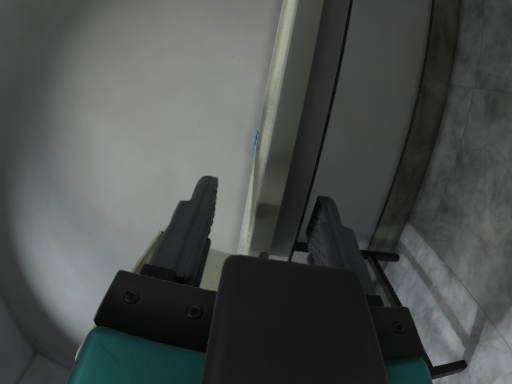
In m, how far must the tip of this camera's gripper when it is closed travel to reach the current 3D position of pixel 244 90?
0.777

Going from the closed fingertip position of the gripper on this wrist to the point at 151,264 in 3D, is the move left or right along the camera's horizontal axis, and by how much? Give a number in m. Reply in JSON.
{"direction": "left", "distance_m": 0.041}

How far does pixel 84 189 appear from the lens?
1001mm

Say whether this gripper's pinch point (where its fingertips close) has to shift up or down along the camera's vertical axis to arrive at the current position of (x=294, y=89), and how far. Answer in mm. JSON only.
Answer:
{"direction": "up", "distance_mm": 54}

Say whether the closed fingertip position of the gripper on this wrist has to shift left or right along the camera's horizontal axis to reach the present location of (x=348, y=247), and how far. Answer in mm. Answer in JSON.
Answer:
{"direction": "right", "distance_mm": 37}

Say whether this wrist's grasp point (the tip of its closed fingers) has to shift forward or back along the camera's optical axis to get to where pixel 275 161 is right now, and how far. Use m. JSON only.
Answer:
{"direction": "back", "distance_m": 0.033}

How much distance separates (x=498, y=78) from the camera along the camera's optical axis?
1.742ft

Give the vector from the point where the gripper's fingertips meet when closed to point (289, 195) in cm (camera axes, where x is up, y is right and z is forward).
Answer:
(0.6, 1.7, 1.4)

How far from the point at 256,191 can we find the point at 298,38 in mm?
165

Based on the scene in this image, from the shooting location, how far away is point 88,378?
3.9 centimetres

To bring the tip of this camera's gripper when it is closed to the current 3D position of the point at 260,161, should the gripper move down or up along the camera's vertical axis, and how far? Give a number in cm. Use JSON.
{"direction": "up", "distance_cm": 4.6}

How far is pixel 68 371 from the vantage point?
1.739m

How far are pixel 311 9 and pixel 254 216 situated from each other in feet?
0.350

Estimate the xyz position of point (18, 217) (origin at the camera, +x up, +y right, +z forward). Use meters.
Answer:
(-0.145, -1.353, 1.077)

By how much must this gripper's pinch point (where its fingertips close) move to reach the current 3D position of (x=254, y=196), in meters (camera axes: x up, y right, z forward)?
(0.004, -0.007, 0.084)

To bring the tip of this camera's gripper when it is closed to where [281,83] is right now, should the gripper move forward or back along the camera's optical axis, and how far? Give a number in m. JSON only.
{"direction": "back", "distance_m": 0.045}

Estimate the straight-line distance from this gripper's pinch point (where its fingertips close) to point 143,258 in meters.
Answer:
0.424

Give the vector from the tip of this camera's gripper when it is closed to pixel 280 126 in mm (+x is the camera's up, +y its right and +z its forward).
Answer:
(38, 6, -39)

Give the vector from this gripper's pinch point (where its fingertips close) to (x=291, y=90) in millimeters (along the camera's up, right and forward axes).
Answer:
(54, 11, -46)

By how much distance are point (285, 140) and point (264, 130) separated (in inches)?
9.95
